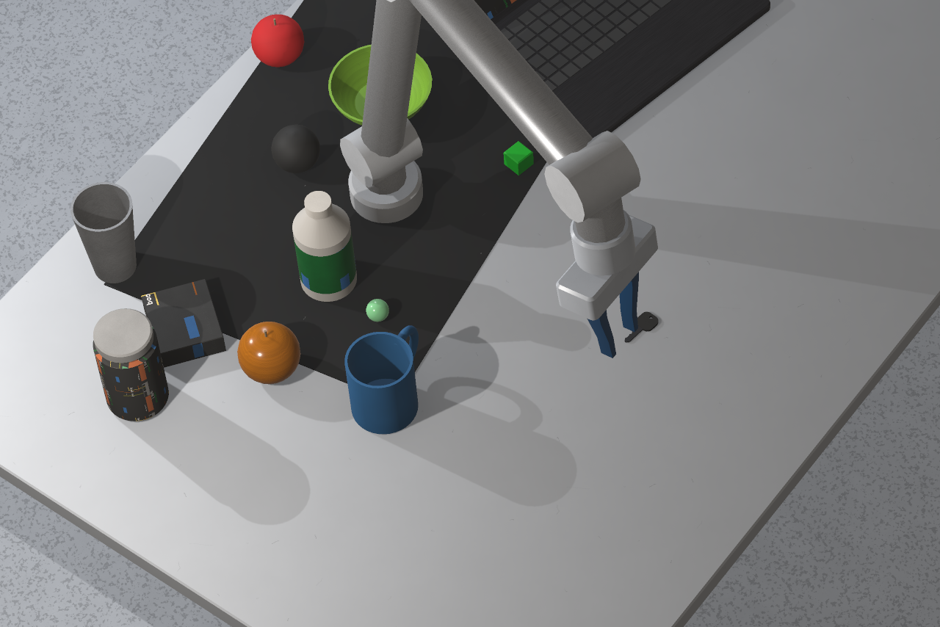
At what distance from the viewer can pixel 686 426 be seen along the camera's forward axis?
355.5cm

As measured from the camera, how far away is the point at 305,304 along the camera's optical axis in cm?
367.5

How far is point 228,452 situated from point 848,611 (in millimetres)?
960

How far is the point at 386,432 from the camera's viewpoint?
3564 millimetres

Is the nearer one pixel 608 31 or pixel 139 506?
pixel 139 506

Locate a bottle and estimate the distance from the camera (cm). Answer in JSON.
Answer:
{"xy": [324, 249], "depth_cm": 359.5}

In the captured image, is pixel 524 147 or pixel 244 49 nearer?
pixel 524 147

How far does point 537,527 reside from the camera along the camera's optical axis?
3490mm

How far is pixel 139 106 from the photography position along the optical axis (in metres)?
4.663

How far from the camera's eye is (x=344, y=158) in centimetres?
370.1

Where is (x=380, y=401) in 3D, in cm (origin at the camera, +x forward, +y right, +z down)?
(351.4, -9.8, 9.5)

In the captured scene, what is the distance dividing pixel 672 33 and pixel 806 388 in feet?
1.716

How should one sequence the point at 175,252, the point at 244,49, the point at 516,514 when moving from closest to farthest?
the point at 516,514 < the point at 175,252 < the point at 244,49

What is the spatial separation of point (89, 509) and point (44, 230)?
3.537ft

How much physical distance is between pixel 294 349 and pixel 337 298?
0.384 feet

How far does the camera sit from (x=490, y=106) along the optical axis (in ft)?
12.563

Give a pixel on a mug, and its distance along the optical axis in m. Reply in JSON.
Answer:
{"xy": [382, 380], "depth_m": 3.604}

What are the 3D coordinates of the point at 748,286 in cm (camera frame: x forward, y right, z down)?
(366.1, 31.5, -3.0)

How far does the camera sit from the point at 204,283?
12.020 ft
